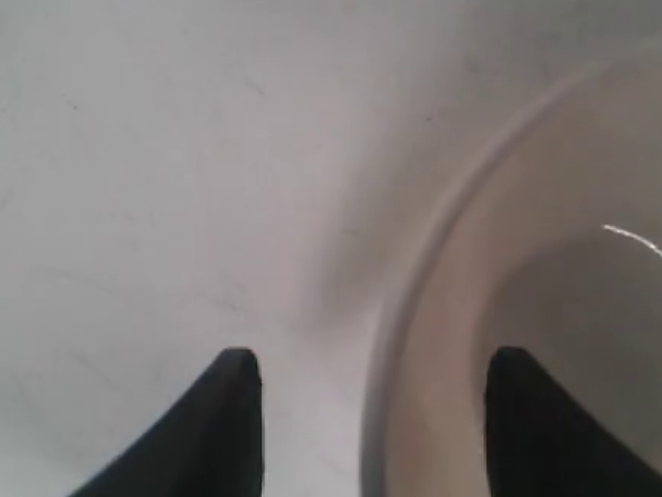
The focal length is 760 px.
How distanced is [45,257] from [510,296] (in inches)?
3.39

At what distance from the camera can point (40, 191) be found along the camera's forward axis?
5.43 inches

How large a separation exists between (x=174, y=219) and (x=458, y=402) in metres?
0.063

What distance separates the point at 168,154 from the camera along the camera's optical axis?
0.462 feet

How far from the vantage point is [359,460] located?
0.486 ft

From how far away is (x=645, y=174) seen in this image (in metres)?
0.146

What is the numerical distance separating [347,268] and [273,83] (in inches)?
1.50

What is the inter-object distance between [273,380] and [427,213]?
0.044 meters

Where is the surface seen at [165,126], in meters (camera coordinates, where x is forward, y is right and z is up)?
(0.140, -0.031, 0.023)

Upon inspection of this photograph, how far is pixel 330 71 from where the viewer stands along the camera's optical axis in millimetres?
145

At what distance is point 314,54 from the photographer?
0.472ft

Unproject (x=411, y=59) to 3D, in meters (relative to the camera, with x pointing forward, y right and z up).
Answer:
(0.147, 0.016, 0.037)

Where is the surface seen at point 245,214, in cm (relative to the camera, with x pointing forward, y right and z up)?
(14.3, -1.6, 0.6)

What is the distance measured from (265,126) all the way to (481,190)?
0.043 m

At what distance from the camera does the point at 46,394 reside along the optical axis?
140mm

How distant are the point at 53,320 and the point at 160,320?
1.8 cm

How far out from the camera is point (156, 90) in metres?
0.140

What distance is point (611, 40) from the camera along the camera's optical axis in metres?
0.153
